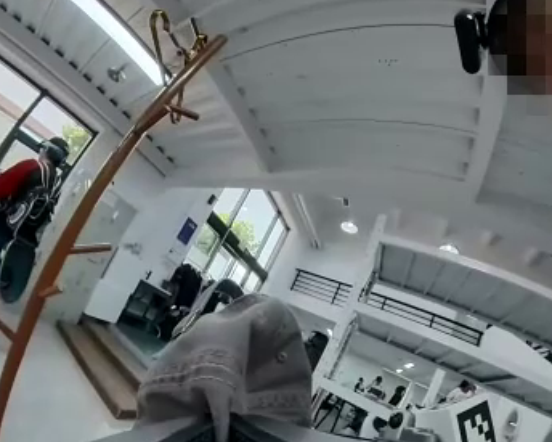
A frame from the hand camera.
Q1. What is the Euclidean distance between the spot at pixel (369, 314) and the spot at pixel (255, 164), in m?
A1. About 2.229 metres.

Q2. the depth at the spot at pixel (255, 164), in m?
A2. 2.962 metres or so.

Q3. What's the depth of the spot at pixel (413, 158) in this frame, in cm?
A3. It's 215.1 centimetres away.

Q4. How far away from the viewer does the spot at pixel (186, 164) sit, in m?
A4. Close to 3.757 metres.

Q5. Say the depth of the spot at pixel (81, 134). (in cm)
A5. The depth is 283.4 centimetres.

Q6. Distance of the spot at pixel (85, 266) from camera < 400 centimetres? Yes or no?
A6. yes

